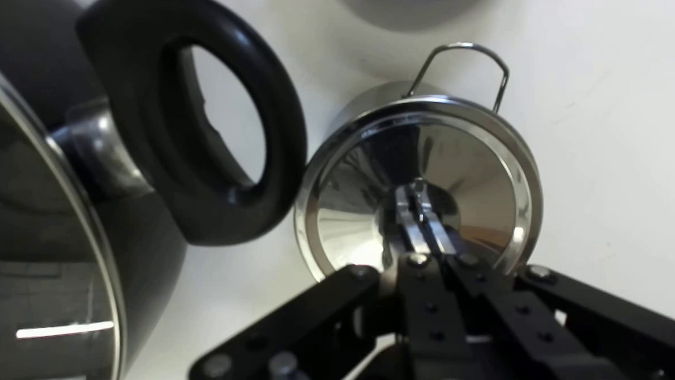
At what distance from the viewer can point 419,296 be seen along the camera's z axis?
0.337ft

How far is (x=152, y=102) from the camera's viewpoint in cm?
12.0

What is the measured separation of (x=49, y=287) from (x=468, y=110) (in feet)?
0.531

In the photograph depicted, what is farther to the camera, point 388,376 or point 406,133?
point 406,133

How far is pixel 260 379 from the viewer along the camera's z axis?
0.085m

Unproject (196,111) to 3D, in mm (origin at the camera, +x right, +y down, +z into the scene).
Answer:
(-43, -24, 129)

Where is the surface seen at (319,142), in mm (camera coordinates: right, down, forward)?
(-10, -27, 235)

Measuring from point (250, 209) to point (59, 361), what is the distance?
93 mm

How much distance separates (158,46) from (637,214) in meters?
0.269

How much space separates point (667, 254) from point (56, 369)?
1.062 ft

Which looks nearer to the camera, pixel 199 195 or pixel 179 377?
pixel 199 195

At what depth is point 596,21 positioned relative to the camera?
0.208 m

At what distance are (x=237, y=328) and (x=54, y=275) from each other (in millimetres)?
164

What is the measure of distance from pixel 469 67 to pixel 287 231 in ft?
0.458

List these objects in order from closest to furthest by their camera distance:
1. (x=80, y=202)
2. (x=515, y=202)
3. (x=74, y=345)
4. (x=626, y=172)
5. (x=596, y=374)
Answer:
(x=596, y=374) < (x=80, y=202) < (x=74, y=345) < (x=515, y=202) < (x=626, y=172)

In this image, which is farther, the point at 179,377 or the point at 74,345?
the point at 179,377

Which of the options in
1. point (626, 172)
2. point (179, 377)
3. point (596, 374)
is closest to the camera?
point (596, 374)

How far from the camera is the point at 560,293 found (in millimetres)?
110

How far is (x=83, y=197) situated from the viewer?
0.420 feet

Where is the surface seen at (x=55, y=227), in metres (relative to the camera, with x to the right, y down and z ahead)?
(-0.089, 0.012, 0.132)

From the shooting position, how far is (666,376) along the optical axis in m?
0.094

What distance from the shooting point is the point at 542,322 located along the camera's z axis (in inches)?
3.65

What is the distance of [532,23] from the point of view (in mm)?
209
